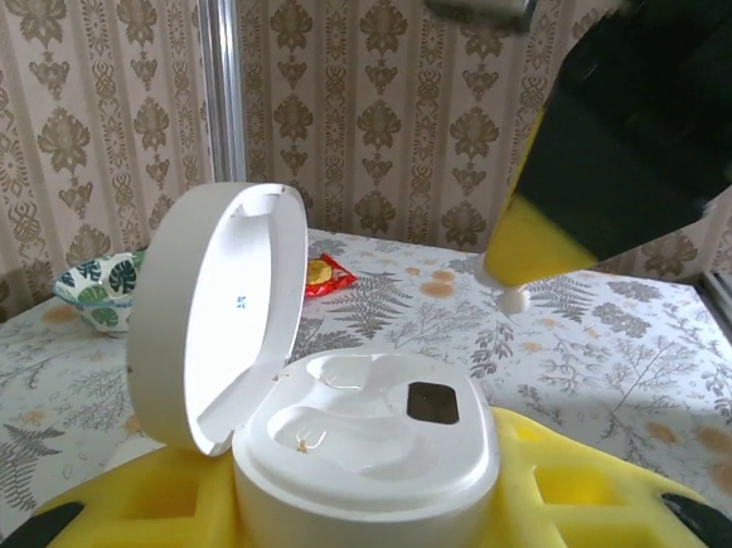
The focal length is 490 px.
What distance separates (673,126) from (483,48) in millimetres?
565

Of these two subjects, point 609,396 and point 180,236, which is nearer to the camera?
point 180,236

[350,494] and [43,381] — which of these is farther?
[43,381]

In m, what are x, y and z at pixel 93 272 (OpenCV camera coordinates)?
(-0.281, -0.001, 0.500)

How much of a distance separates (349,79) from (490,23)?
22.59 inches

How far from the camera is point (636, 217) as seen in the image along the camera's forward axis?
150 millimetres

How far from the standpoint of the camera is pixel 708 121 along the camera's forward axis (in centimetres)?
13.7

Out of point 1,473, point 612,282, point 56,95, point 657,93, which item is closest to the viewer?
point 657,93

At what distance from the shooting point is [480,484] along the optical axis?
6.3cm

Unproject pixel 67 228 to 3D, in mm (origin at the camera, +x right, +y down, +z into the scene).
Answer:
(-349, -53, 564)

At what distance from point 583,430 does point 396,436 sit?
364 mm

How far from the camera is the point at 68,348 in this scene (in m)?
0.454

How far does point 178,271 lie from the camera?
57mm

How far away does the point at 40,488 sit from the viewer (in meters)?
0.313

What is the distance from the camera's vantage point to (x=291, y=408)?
76mm

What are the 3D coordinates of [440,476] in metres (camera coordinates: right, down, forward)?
(0.009, 0.025, 0.062)

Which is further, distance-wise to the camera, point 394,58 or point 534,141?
point 394,58

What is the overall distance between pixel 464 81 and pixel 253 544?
2.261ft

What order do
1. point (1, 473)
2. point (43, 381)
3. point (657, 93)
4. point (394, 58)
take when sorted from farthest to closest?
point (394, 58) → point (43, 381) → point (1, 473) → point (657, 93)

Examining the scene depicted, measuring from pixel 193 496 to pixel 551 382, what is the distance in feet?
1.373

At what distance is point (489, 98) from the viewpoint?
665 millimetres

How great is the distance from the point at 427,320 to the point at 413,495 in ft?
1.542

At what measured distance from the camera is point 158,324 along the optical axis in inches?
2.20
